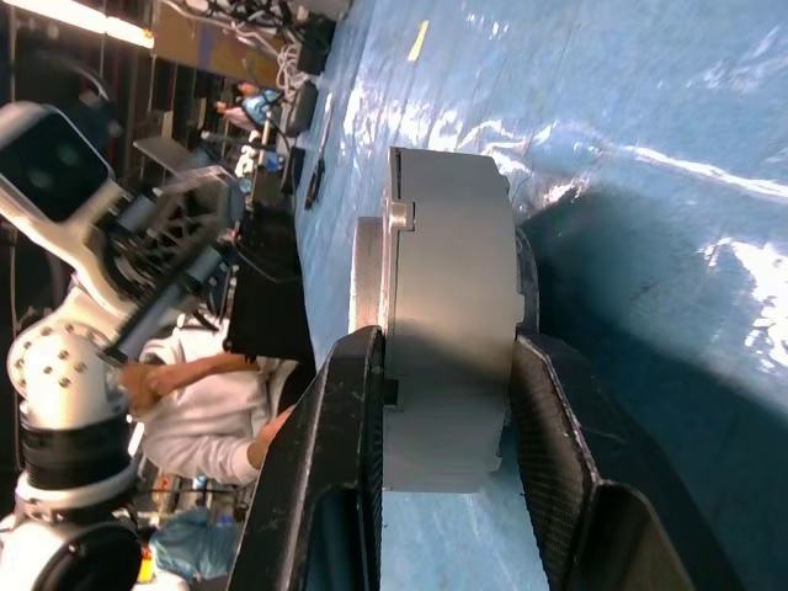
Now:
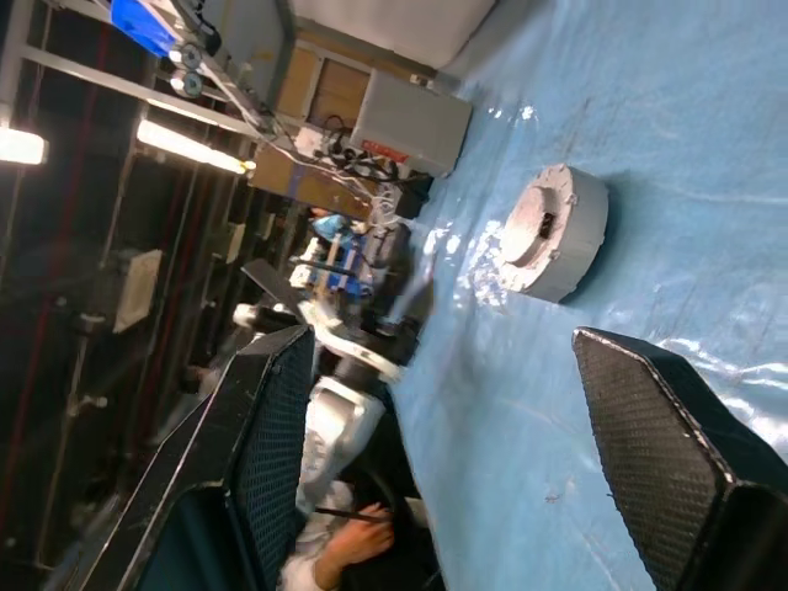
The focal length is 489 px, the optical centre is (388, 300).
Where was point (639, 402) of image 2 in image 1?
on the gripper
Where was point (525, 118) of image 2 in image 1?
out of view
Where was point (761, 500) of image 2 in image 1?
on the gripper
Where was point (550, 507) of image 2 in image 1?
hidden
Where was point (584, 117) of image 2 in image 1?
out of view
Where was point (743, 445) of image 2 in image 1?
on the gripper
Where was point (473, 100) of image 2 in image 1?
out of view
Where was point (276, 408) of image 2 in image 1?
on the gripper
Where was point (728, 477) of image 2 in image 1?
on the gripper
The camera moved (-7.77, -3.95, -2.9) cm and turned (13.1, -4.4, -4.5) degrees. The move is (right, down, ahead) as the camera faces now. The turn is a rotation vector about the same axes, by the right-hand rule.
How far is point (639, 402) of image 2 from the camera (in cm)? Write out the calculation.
Same point in image 1: it moves with the camera, so can't triangulate
Estimated depth ≈ 7.8 cm
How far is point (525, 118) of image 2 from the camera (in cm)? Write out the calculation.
Same point in image 1: out of view, so can't triangulate
Estimated depth ≈ 50.5 cm
